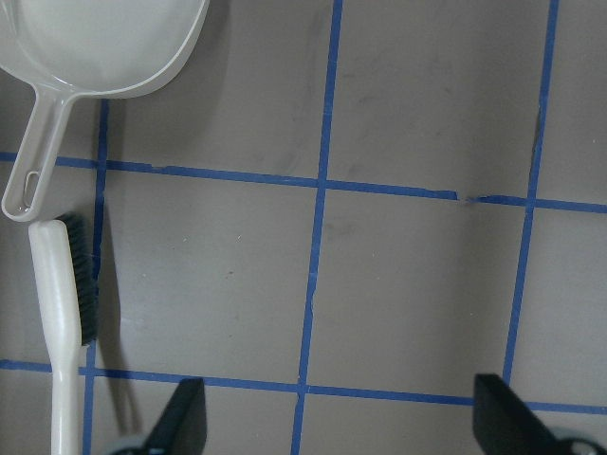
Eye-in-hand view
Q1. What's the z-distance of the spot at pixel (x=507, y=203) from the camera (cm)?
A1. 50.1 cm

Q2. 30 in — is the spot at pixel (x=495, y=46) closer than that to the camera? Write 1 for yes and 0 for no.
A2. 1

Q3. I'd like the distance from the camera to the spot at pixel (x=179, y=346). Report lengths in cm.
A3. 50.7 cm

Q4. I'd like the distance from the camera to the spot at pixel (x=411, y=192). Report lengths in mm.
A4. 498 mm

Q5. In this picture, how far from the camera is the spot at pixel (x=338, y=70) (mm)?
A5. 486 mm

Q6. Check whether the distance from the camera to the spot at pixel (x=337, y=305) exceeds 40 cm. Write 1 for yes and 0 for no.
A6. 1

